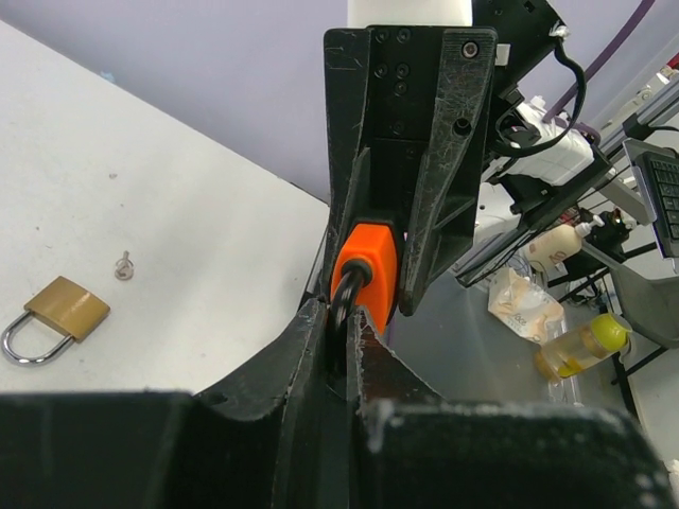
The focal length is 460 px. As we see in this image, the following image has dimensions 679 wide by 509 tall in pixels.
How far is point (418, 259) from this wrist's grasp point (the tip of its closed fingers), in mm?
43

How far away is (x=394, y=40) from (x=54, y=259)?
1.658 ft

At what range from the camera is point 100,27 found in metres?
0.750

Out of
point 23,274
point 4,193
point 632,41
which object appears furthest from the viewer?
point 632,41

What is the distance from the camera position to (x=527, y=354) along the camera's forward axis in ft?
2.857

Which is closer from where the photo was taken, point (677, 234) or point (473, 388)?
point (677, 234)

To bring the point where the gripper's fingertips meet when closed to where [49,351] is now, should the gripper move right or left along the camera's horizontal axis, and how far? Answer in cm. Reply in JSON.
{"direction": "left", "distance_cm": 30.3}

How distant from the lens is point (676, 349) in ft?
7.391

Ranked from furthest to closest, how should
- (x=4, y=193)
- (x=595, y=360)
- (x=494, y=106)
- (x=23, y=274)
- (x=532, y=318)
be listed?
1. (x=532, y=318)
2. (x=595, y=360)
3. (x=4, y=193)
4. (x=23, y=274)
5. (x=494, y=106)

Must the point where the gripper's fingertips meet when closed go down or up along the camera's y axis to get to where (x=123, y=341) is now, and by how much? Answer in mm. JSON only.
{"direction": "down", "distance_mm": 81}

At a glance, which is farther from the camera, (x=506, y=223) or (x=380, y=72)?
(x=506, y=223)

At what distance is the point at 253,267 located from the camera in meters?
0.680

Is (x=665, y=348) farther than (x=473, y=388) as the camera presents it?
Yes

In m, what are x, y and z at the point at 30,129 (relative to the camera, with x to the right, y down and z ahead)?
(-0.420, -0.169, 0.634)

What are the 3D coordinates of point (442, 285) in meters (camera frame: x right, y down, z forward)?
(0.198, 0.060, 0.869)

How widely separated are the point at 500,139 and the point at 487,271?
1.902 feet

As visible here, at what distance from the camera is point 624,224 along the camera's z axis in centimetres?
128.8

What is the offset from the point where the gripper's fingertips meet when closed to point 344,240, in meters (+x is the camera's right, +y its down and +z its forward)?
(0.002, -0.024, 0.035)

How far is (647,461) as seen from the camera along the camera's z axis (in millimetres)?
31

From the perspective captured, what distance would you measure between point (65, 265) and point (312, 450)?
0.555 meters

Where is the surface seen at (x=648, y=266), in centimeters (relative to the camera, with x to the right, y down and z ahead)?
(168.9, 6.7, 243.1)

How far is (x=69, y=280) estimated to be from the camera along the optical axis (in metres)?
0.524

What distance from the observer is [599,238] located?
51.46 inches

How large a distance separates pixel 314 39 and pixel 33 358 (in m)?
0.561

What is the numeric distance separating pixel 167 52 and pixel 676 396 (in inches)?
101.41

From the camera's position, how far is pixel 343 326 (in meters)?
0.136

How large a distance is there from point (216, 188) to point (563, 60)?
0.560m
